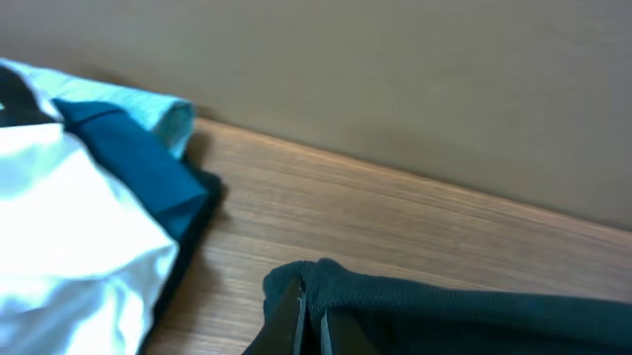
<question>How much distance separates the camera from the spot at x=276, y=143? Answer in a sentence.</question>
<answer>It's 0.314 metres away.</answer>
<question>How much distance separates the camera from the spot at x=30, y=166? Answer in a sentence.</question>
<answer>It's 0.144 metres away.</answer>
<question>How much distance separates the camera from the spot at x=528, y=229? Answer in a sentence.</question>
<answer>It's 0.308 metres away.</answer>
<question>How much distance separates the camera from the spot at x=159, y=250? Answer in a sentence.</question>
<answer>It's 0.173 metres away.</answer>
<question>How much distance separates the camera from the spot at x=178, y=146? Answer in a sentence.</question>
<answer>It's 0.258 metres away.</answer>
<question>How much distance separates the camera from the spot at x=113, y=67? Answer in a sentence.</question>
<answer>It's 0.284 metres away.</answer>
